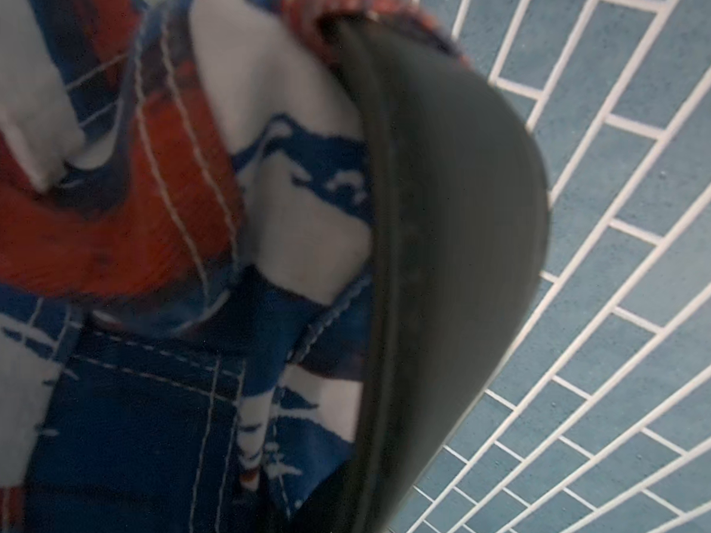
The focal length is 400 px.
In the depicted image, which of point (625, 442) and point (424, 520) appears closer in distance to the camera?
point (625, 442)

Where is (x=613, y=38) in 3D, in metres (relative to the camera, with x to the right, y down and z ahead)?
(0.162, -0.137, 0.294)

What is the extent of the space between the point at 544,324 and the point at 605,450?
140mm

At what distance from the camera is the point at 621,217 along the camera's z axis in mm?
333

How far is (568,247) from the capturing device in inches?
14.08

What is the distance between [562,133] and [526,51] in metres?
0.062

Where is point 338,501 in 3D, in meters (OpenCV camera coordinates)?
(-0.003, 0.030, 0.055)

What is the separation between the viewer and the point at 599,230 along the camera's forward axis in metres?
0.343

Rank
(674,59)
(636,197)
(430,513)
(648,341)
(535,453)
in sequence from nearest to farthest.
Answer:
1. (674,59)
2. (636,197)
3. (648,341)
4. (535,453)
5. (430,513)

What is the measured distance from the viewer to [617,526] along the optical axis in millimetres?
465

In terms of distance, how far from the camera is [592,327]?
1.243ft

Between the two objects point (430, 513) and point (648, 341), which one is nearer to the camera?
point (648, 341)

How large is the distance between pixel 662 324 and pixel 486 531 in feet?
1.228

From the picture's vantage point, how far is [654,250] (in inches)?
13.14

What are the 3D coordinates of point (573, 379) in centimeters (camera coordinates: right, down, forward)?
(19.9, 10.0, 41.1)

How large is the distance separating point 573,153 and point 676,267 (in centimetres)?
10.6

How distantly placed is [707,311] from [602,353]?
7.7 centimetres

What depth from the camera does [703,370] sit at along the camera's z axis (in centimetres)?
35.5

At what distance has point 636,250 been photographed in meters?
0.339

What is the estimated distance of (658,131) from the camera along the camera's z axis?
30.3 centimetres

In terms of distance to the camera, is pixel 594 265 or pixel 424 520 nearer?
pixel 594 265

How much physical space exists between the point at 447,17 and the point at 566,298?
0.779ft

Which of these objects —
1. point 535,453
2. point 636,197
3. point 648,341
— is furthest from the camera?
point 535,453
